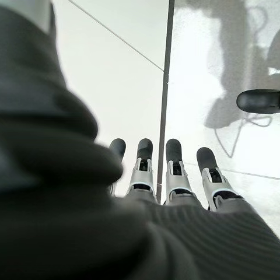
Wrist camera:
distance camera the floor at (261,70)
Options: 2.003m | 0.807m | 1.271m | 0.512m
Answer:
0.512m
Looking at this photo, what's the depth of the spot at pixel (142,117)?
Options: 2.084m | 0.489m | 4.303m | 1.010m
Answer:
0.489m
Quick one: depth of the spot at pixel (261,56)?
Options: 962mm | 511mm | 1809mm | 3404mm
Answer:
511mm
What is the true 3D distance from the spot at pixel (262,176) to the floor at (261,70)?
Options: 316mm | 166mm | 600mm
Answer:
316mm
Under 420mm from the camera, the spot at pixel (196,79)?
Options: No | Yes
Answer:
No
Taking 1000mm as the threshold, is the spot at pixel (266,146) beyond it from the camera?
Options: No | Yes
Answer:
No
